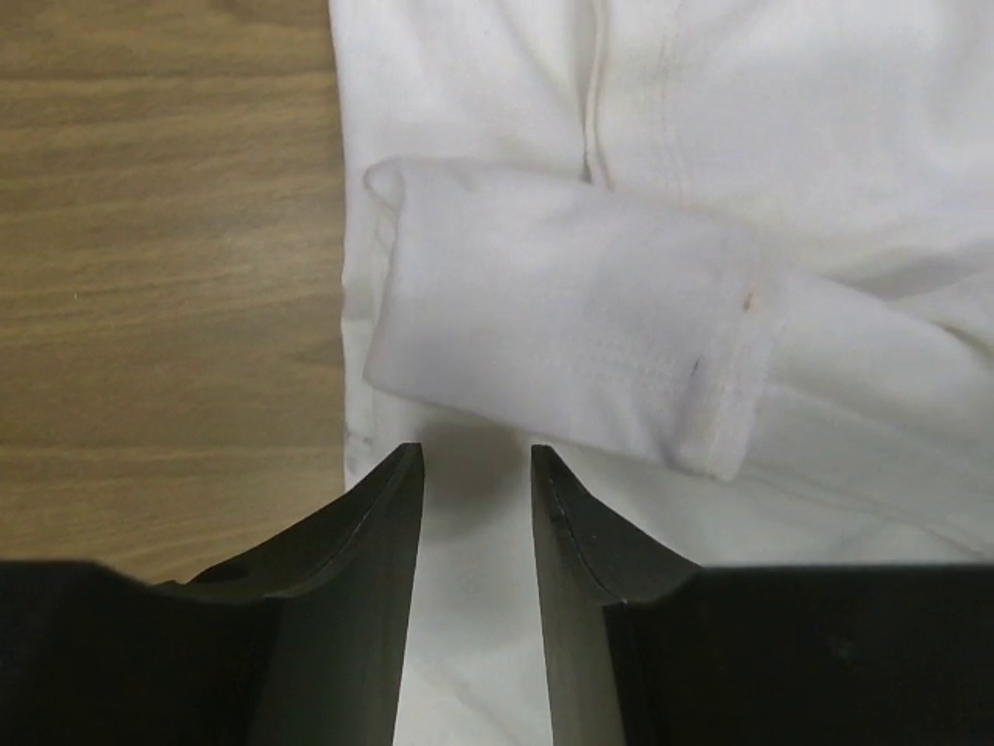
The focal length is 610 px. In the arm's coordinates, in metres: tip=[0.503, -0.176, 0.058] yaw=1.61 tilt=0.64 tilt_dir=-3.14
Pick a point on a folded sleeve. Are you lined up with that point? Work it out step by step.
Folded sleeve: at (575, 310)
Spot straight below the gripper: (476, 423)
Error right in the image ≈ 0.024 m
Error up in the image ≈ 0.035 m
Image right, in the arm's axes = (cos(yaw), sin(yaw)) = (cos(1.61), sin(1.61)) = (-0.039, 0.999)
Image up, in the arm's axes = (-sin(yaw), cos(yaw)) = (-0.999, -0.039)
Move = error right × image right + error up × image up = 0.024 × (-0.039, 0.999) + 0.035 × (-0.999, -0.039) = (-0.036, 0.023) m
Goal = tip + move = (0.503, -0.176) + (-0.036, 0.023) = (0.467, -0.153) m
Length of the move = √((-0.036)² + 0.023²) = 0.043 m
Lined up (within 0.02 m)? 0.043 ≥ 0.02, so no
